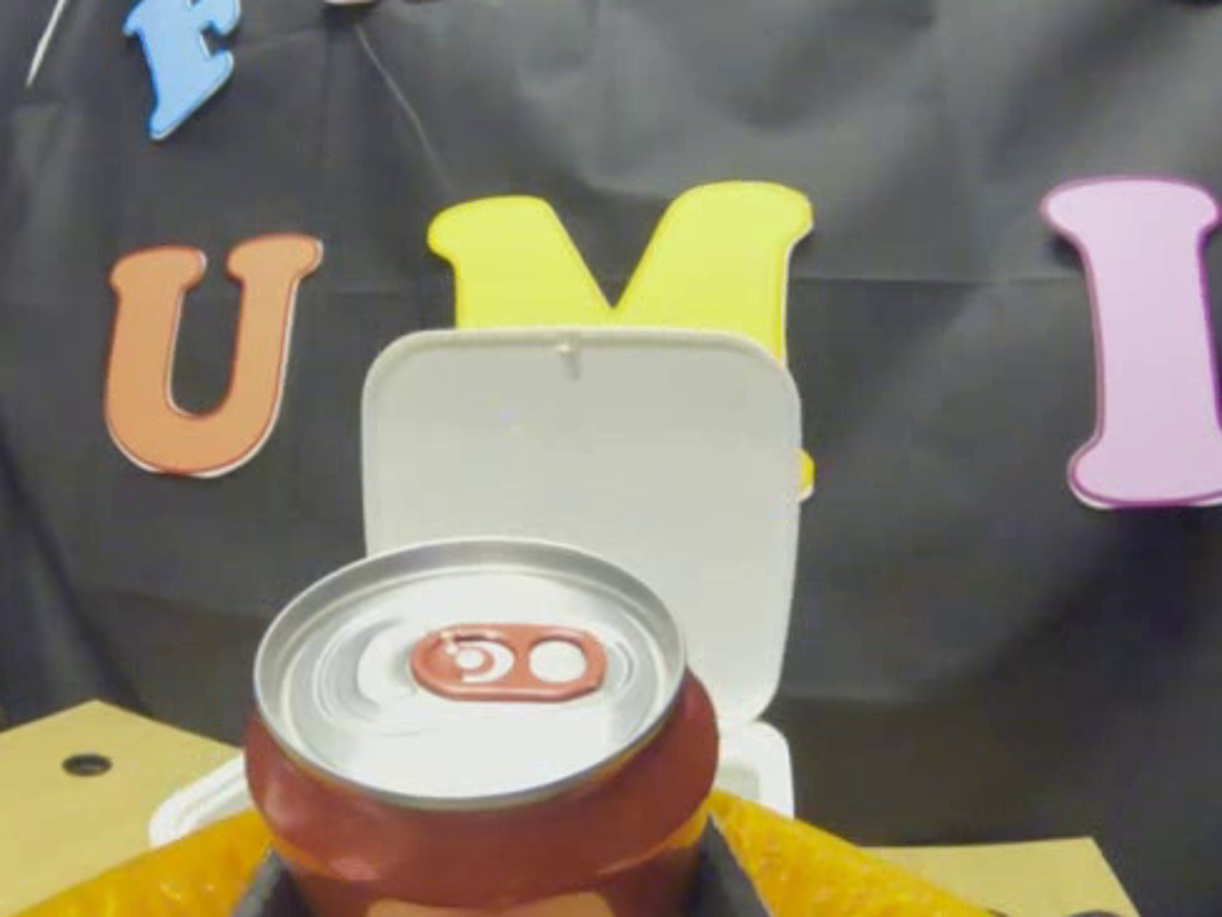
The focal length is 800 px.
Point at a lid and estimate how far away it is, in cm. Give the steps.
Pixel: (607, 434)
Endpoints: (363, 505), (795, 534)
Span in the image = √((795 - 363)² + (534 - 505)²) = 433 px
Real span ≈ 19.9 cm
Distance from the camera = focal length · real span / span in the image = 800 · 19.9 / 433 = 36.8 cm
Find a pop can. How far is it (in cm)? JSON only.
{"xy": [484, 740], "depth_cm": 9.1}
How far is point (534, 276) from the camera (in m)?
0.721
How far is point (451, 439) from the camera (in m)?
0.360
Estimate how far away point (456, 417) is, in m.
0.357
